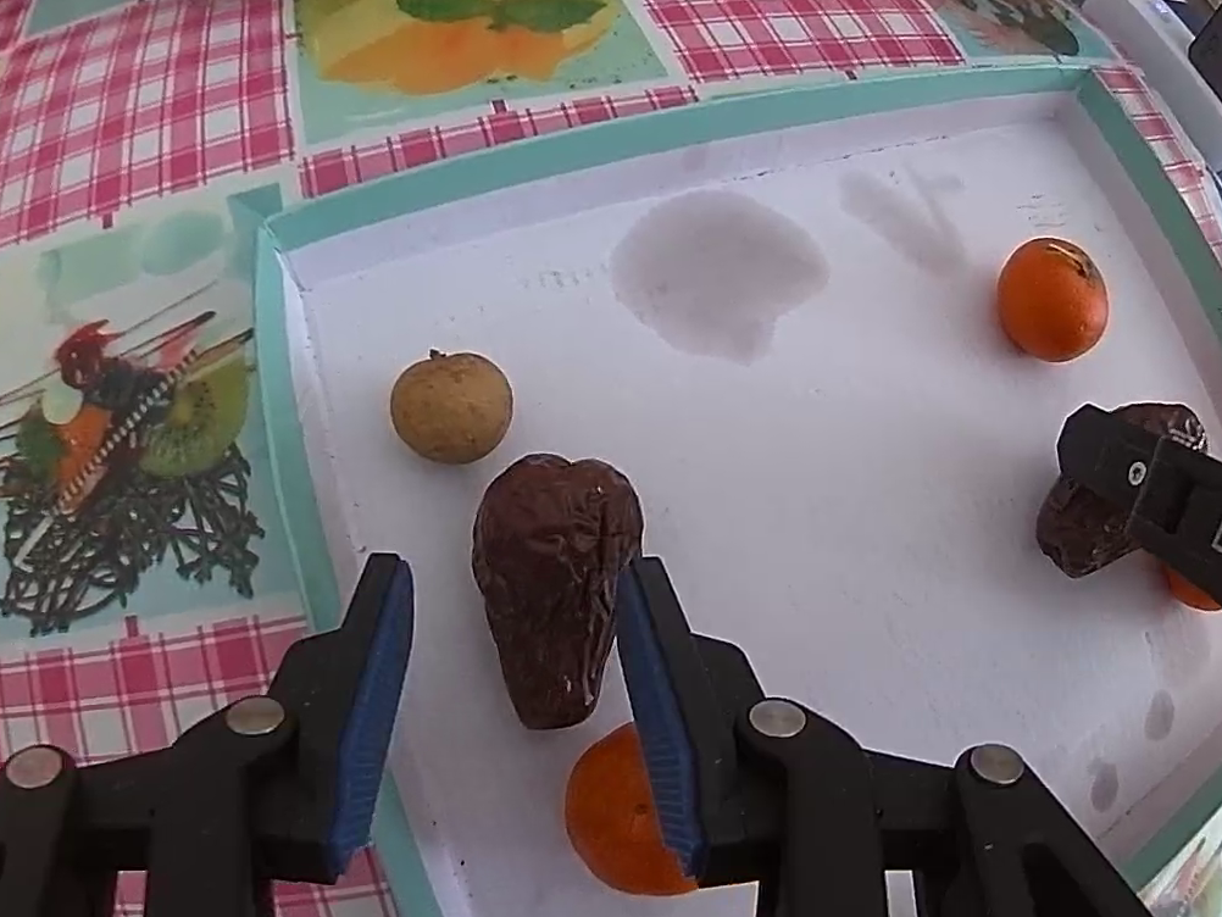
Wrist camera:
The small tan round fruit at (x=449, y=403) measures 2.6 cm across.
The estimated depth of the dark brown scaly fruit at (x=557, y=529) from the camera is 13.6 cm.
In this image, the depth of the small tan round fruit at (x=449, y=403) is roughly 15.4 cm.
